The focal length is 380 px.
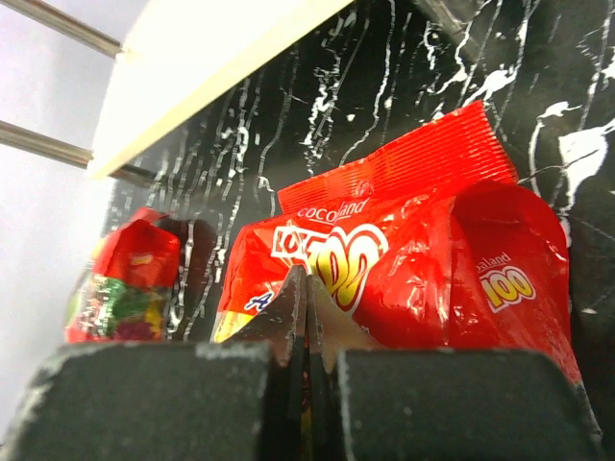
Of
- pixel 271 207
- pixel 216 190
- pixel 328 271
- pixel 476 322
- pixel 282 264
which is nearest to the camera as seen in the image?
pixel 476 322

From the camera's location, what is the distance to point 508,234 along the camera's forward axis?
108mm

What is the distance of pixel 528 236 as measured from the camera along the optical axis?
0.362ft

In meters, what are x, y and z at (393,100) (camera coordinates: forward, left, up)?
(0.195, -0.043, 0.070)

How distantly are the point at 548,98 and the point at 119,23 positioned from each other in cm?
78.5

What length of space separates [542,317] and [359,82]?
0.166m

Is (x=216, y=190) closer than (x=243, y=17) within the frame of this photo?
No

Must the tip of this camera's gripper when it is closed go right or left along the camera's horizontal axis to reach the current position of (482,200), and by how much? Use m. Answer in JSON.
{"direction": "right", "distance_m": 0.050}

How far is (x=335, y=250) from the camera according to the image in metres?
0.133

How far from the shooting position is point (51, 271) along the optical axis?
644 mm

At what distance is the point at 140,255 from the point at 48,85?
49.5 cm

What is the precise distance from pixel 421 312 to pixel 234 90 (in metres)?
0.316

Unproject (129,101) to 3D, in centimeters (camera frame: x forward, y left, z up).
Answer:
(38.5, 18.8, 13.8)

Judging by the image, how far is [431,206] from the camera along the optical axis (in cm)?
10.6

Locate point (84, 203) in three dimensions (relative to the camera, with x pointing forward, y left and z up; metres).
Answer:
(0.665, 0.405, 0.056)

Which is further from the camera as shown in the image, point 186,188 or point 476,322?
point 186,188

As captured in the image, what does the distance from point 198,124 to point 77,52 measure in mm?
431

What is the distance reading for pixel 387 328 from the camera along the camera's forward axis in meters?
0.099

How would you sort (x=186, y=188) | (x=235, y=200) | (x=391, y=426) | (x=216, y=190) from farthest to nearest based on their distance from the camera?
(x=186, y=188) > (x=216, y=190) > (x=235, y=200) > (x=391, y=426)

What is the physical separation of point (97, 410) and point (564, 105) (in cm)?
15.9

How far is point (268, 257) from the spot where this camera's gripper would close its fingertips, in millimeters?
22

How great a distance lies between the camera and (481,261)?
10.2cm

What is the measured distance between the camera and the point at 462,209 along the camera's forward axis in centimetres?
10.4

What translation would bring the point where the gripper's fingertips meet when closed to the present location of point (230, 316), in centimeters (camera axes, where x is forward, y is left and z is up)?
(0.5, 3.1, -1.4)

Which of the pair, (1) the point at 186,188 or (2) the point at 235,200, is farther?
(1) the point at 186,188

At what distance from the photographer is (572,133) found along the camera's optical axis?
12.8 cm

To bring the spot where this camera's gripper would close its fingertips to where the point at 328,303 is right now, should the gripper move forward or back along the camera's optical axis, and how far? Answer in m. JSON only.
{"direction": "back", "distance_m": 0.044}
